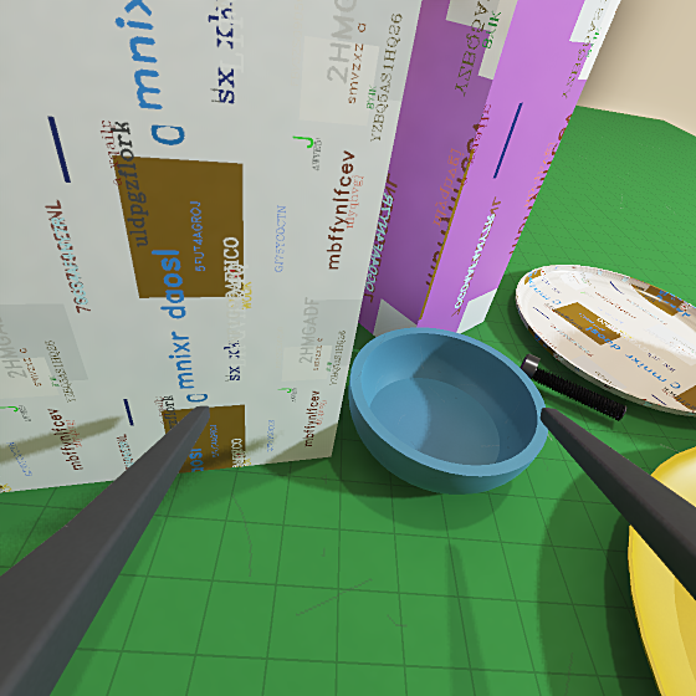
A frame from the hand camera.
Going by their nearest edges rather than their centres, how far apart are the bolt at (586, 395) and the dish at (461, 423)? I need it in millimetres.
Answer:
approx. 20 mm
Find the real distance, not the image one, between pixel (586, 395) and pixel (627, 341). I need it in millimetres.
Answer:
approx. 78 mm
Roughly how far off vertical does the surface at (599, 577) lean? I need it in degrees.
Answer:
approx. 90°
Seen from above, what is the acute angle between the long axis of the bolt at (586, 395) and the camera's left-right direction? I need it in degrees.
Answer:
approx. 31°
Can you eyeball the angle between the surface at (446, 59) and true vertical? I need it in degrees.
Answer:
approx. 0°
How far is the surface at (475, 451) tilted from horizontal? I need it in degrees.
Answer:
approx. 0°
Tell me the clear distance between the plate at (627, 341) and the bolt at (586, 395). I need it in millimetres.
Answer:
approx. 8 mm
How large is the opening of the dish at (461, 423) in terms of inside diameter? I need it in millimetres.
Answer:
approx. 68 mm
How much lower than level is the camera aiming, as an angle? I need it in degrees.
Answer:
approx. 40°
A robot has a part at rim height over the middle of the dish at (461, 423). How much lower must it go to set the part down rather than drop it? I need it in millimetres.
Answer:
approx. 21 mm
